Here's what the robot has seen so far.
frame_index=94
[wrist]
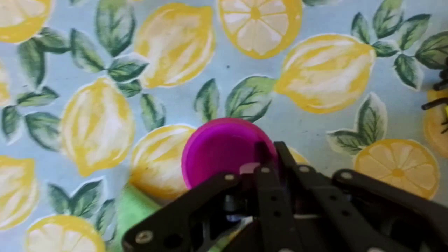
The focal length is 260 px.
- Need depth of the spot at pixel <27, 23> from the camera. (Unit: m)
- Relative to the camera, the spot at pixel <27, 23> sits at a depth of 0.230 m.
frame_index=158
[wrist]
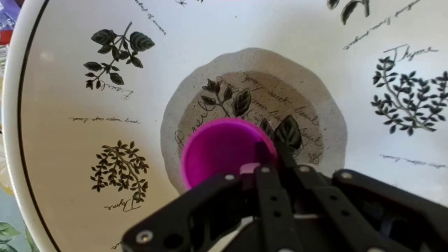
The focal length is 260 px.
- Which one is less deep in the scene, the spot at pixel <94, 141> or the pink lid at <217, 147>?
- In the depth comparison of the spot at pixel <94, 141> and the pink lid at <217, 147>, the closer one is the pink lid at <217, 147>.
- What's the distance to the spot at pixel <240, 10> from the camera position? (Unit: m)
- From where the picture was taken, the spot at pixel <240, 10> is about 0.190 m away.
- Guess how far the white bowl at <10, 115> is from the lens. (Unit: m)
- From the viewpoint of this photo, the white bowl at <10, 115> is 0.178 m away.
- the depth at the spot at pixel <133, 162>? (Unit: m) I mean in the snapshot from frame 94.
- In camera coordinates, the spot at pixel <133, 162> has a depth of 0.239 m.
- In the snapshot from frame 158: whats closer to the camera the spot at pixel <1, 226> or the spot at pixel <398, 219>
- Measured from the camera, the closer of the spot at pixel <1, 226> and the spot at pixel <398, 219> is the spot at pixel <398, 219>.
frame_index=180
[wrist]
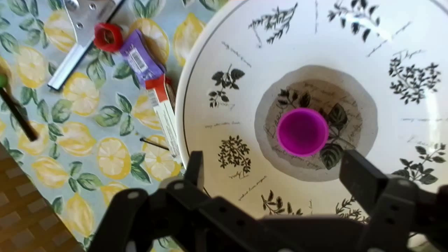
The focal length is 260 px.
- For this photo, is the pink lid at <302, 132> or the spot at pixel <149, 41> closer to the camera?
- Comparing the pink lid at <302, 132> with the spot at pixel <149, 41>, the nearer to the camera is the pink lid at <302, 132>.
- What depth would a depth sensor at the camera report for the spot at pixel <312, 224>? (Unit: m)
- In camera coordinates, the spot at pixel <312, 224> has a depth of 0.093 m.
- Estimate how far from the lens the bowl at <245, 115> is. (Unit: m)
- From the look of it, the bowl at <245, 115> is 0.353 m from the camera.
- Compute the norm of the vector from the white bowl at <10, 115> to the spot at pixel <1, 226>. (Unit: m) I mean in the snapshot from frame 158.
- Measured in 3D, the distance from the white bowl at <10, 115> to the spot at pixel <1, 226> is 0.195 m.
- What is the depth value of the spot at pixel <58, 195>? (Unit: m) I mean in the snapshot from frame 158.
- The distance between the lens and the spot at pixel <58, 195> is 0.198 m.
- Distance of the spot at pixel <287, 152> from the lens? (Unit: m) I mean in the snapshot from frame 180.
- From where the picture was taken, the spot at pixel <287, 152> is about 0.348 m away.
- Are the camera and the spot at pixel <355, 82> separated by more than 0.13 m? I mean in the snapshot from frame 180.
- yes
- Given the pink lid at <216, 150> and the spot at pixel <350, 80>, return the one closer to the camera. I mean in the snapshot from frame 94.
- Of the pink lid at <216, 150> and the spot at pixel <350, 80>, the camera is closer to the pink lid at <216, 150>.
